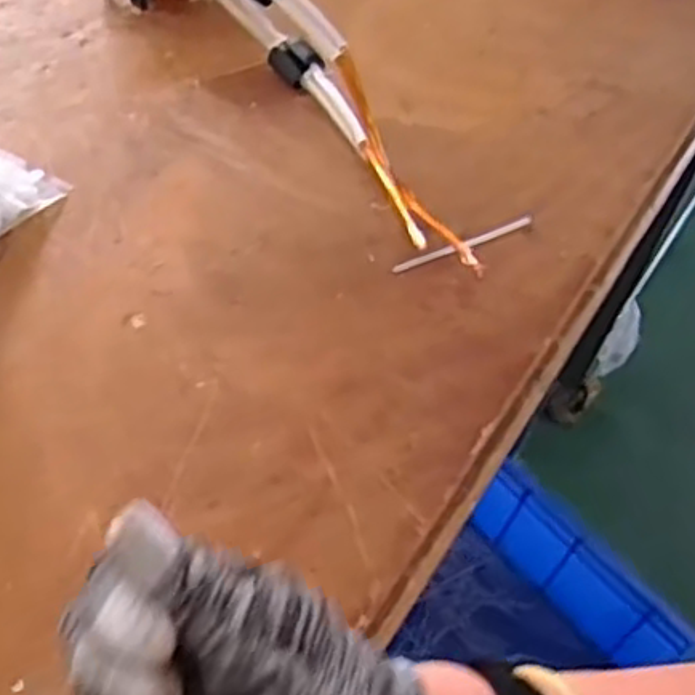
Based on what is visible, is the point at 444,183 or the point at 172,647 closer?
the point at 172,647

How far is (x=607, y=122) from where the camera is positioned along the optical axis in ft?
2.25

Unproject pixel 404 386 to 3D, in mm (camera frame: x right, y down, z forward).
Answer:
(29, 21, 520)

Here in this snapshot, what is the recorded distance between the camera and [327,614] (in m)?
0.31

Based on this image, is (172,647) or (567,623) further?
(567,623)

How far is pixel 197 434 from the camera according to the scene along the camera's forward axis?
0.48 m

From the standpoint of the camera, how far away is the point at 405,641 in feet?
3.95

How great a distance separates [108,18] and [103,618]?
1.745 ft

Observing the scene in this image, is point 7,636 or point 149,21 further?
point 149,21

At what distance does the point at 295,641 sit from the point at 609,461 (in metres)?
1.20

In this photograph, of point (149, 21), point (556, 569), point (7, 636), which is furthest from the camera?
point (556, 569)

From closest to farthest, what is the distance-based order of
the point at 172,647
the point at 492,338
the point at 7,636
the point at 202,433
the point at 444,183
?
the point at 172,647 → the point at 7,636 → the point at 202,433 → the point at 492,338 → the point at 444,183

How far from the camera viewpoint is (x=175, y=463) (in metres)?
0.47

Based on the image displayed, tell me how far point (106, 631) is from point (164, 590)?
2.1 centimetres

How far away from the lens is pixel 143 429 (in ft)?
1.56

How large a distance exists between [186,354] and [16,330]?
91 millimetres

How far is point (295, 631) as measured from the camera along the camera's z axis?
0.29 m

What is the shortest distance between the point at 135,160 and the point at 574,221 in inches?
10.80

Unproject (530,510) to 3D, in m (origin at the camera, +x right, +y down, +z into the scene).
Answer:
(0.219, 0.198, 1.193)

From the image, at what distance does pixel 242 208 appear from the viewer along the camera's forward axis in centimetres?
58.6

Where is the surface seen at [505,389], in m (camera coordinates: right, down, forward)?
(0.083, 0.023, 0.530)

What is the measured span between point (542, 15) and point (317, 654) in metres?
0.61

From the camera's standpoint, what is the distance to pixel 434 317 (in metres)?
0.56
